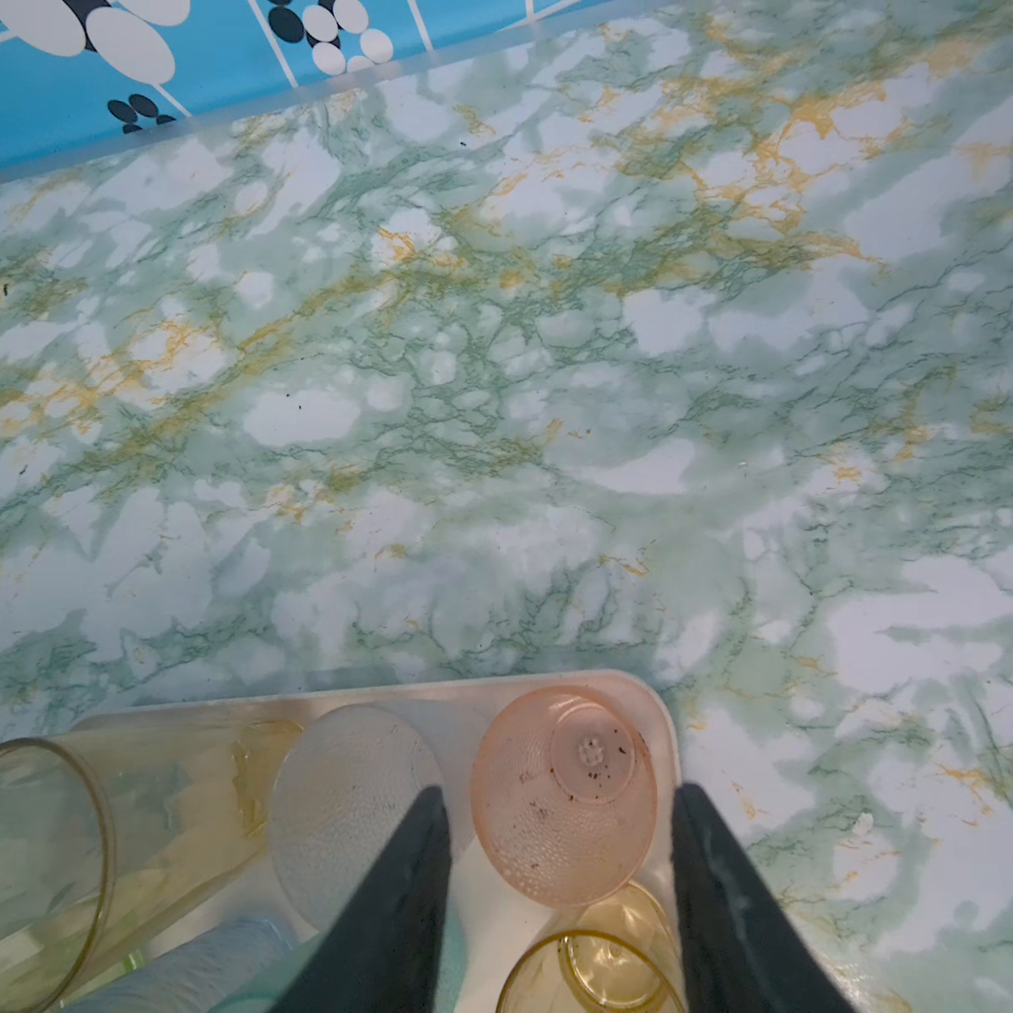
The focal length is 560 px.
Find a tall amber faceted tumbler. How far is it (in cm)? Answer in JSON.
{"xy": [143, 828], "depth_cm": 20.3}
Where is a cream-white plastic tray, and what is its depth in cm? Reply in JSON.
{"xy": [504, 919], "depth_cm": 28.6}
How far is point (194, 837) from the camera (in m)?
0.23
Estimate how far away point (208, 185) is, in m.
0.44
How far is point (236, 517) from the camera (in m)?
0.37
